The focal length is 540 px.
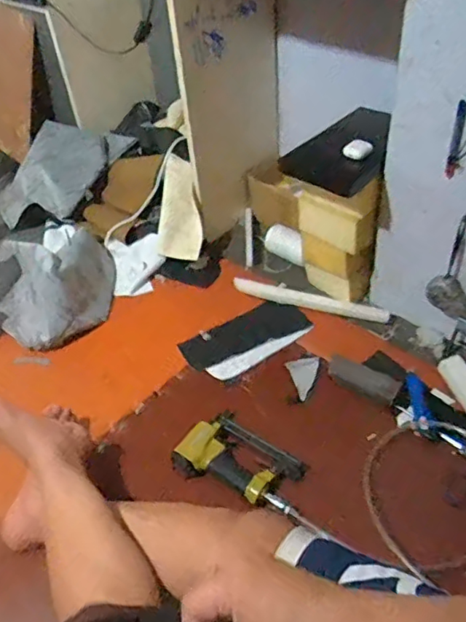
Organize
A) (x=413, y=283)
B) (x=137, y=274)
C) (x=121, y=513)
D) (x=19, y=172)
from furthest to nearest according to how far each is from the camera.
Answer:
(x=19, y=172) → (x=137, y=274) → (x=413, y=283) → (x=121, y=513)

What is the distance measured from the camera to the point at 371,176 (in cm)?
97.1

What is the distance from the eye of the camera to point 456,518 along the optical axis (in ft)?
2.861

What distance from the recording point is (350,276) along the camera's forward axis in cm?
112.9

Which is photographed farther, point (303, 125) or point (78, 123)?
point (78, 123)

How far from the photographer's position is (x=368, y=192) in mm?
989

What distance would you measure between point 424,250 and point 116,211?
0.812 m

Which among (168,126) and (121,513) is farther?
(168,126)

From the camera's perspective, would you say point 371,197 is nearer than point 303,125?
Yes

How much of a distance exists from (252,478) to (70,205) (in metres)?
0.878

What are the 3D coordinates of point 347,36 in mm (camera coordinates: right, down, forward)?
(231, -553, 1067)

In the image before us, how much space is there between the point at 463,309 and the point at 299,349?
328 millimetres

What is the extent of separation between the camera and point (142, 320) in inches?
47.50

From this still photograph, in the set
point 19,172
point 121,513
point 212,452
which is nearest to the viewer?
point 121,513

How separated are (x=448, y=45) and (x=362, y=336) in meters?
0.567

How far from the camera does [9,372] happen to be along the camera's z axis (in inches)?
43.85

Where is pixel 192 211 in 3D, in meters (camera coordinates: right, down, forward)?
(-0.098, -0.241, 1.298)

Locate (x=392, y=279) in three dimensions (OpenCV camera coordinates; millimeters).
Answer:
(327, -65, 1108)

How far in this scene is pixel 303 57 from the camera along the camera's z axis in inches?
47.14

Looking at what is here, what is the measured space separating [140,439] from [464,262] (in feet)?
2.227

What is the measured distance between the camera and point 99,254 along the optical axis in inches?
50.90

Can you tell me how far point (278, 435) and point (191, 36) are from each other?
79.6 cm

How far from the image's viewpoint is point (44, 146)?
4.956 feet
